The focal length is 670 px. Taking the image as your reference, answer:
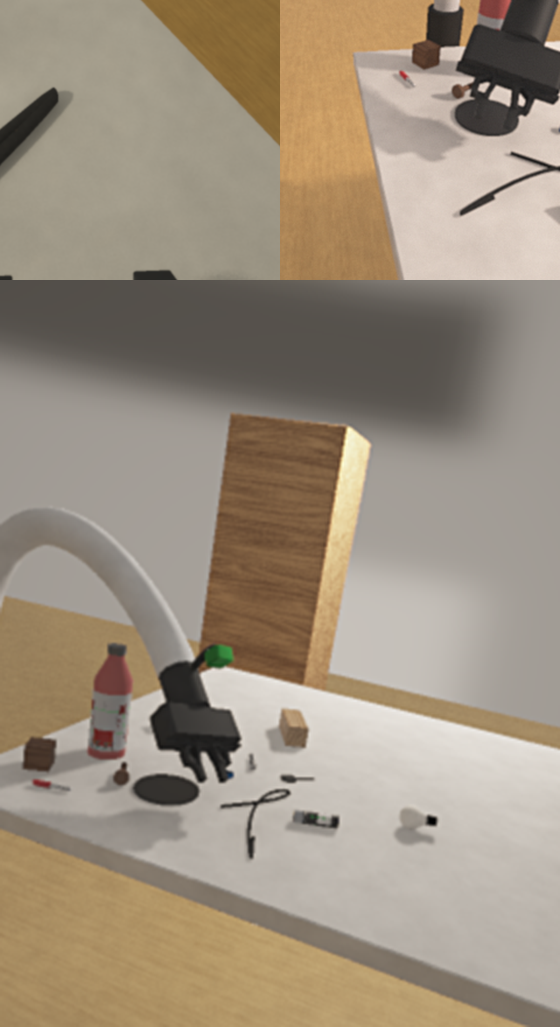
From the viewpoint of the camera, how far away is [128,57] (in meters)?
0.297

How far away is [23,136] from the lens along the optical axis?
24.5 centimetres

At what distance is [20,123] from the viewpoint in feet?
0.815

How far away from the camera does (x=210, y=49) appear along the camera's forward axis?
170.8 cm

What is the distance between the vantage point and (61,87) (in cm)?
27.4

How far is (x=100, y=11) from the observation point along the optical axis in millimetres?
311

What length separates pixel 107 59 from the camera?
0.957 feet

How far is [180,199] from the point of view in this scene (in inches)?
10.03
